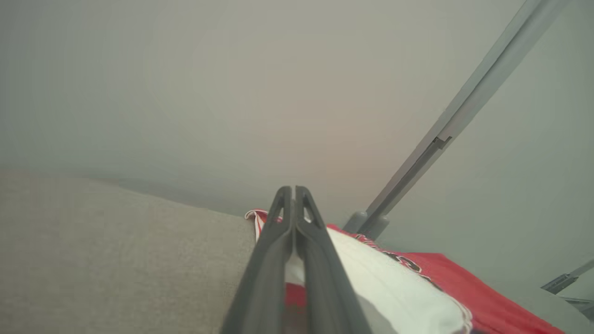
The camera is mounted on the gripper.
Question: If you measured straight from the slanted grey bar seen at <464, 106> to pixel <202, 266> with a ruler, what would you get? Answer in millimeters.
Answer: It's about 516 millimeters.

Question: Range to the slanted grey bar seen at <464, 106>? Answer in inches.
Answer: Around 17.1 inches.

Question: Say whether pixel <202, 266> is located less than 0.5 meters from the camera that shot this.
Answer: Yes.

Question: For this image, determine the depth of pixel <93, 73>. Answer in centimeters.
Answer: I'd estimate 33.7 centimeters.

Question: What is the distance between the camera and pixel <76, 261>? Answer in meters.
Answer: The depth is 0.168 meters.

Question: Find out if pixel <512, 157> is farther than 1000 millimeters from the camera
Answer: No.

